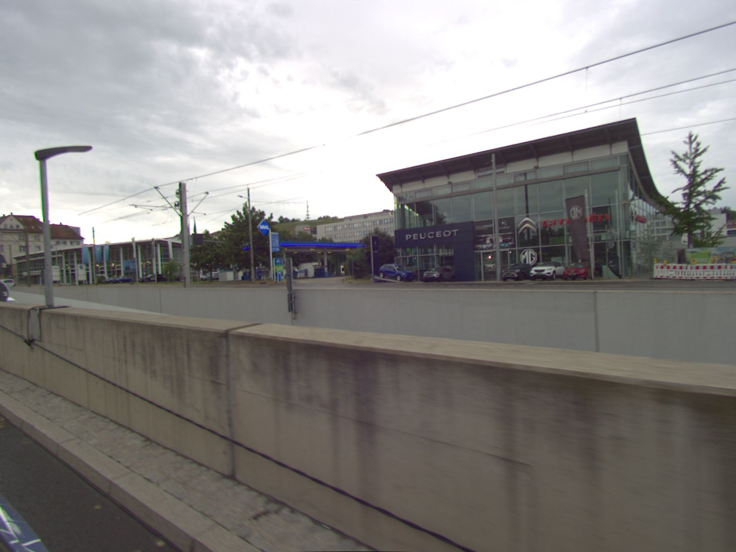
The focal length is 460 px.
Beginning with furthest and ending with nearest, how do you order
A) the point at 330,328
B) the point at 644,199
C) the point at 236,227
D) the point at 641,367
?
the point at 236,227 → the point at 644,199 → the point at 330,328 → the point at 641,367

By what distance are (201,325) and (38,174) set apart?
15.7 meters

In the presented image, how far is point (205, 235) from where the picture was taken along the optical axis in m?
68.5

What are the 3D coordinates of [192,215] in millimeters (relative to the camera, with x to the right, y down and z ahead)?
(-11897, -3934, 30831)

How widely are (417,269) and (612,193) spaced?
2000 centimetres

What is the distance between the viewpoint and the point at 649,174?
1635 inches

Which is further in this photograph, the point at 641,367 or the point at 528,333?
the point at 528,333

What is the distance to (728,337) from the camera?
8805mm

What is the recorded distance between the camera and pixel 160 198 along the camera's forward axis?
95.3 feet

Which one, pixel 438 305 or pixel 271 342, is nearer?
pixel 438 305

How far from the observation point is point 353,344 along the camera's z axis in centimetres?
1488

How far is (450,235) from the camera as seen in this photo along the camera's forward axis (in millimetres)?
48068

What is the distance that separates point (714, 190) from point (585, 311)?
39463 millimetres

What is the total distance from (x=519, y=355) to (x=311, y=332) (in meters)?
7.44

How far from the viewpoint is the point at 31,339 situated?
584cm

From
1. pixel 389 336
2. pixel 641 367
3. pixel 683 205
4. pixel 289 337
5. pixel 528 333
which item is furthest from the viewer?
pixel 683 205

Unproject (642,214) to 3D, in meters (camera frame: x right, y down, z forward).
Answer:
(26.14, -5.69, 44.27)

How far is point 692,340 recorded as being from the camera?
9153mm

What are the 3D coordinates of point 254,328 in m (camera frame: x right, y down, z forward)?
(-4.57, 2.05, 18.26)

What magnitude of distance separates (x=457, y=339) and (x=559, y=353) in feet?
8.69

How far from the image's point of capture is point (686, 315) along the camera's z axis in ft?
30.2

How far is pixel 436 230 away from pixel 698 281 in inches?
929

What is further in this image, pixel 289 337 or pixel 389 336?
pixel 289 337
